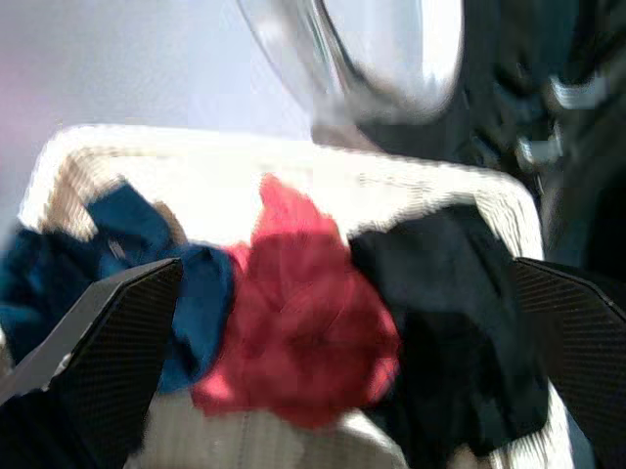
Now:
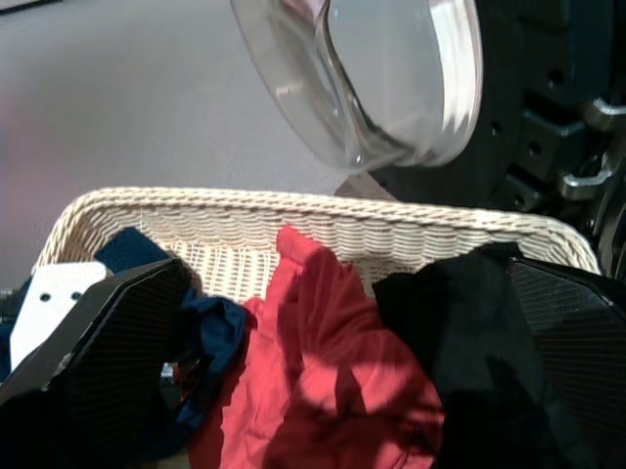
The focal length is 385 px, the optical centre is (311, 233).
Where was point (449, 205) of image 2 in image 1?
[417, 157]
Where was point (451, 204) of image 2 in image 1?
[419, 156]
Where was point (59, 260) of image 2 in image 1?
[54, 206]
